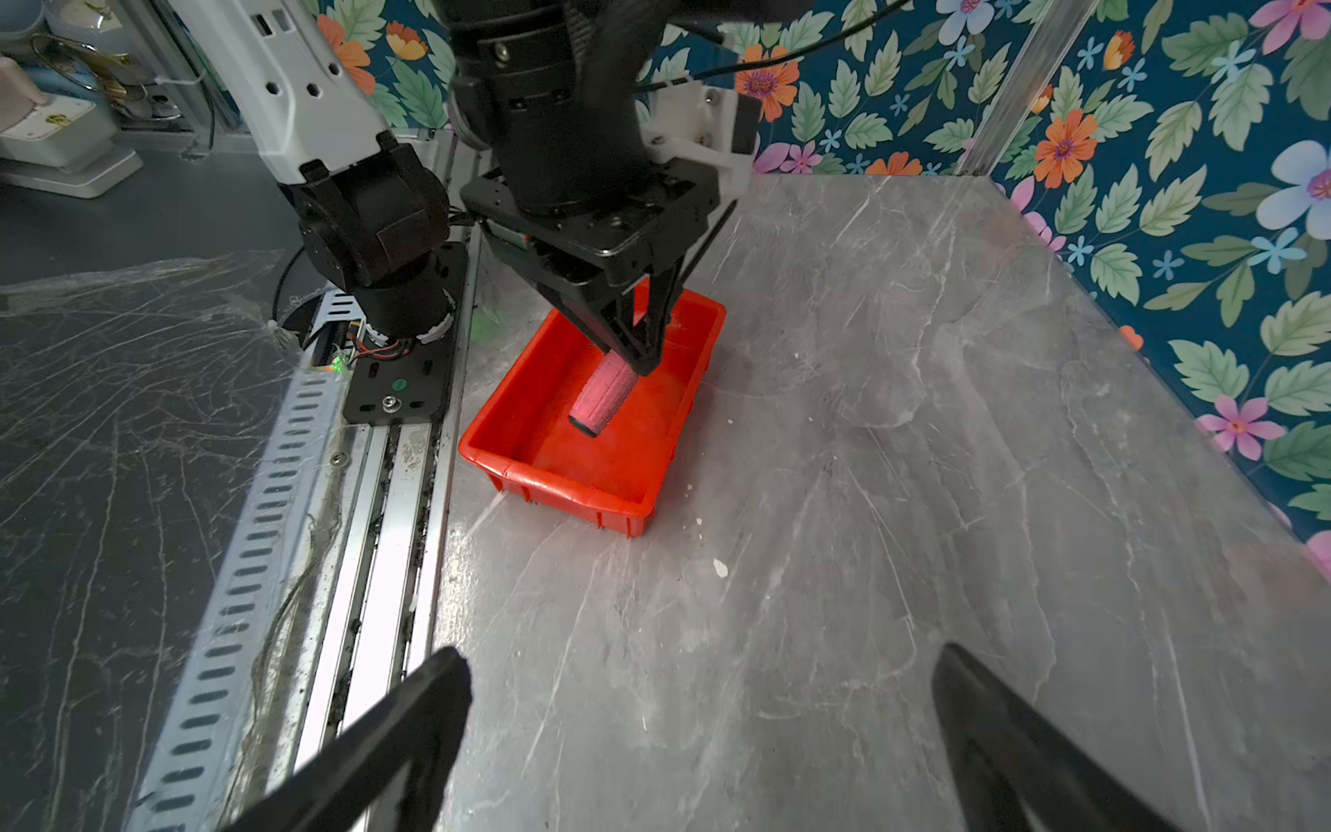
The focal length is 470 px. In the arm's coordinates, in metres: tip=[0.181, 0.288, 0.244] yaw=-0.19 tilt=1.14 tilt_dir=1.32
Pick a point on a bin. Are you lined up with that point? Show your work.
Bin: pixel (575, 460)
Spot straight below the gripper: (626, 763)
Offset right in the picture ≈ -0.055 m
Offset up in the picture ≈ 0.188 m
Picture right, in the arm's axes = (cos(yaw), sin(yaw)) = (cos(-0.19), sin(-0.19)) = (0.982, -0.189)
Picture up, in the arm's axes = (-sin(yaw), cos(yaw)) = (0.189, 0.982)
Move = offset right × picture right + offset up × picture up = -0.055 × (0.982, -0.189) + 0.188 × (0.189, 0.982) = (-0.018, 0.195) m
New position = tip + move = (0.181, 0.288) + (-0.018, 0.195) = (0.163, 0.483) m
Length of the move = √((-0.018)² + 0.195²) = 0.196 m
Lined up (within 0.02 m)? 0.196 ≥ 0.02, so no
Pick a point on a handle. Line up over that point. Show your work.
Handle: pixel (604, 393)
Spot straight below the gripper: (626, 763)
Offset right in the picture ≈ -0.031 m
Offset up in the picture ≈ 0.152 m
Picture right, in the arm's axes = (cos(yaw), sin(yaw)) = (cos(-0.19), sin(-0.19)) = (0.982, -0.189)
Picture up, in the arm's axes = (-sin(yaw), cos(yaw)) = (0.189, 0.982)
Move = offset right × picture right + offset up × picture up = -0.031 × (0.982, -0.189) + 0.152 × (0.189, 0.982) = (-0.002, 0.155) m
New position = tip + move = (0.181, 0.288) + (-0.002, 0.155) = (0.179, 0.443) m
Length of the move = √((-0.002)² + 0.155²) = 0.155 m
Lined up to begin with (within 0.02 m)? 0.155 ≥ 0.02, so no
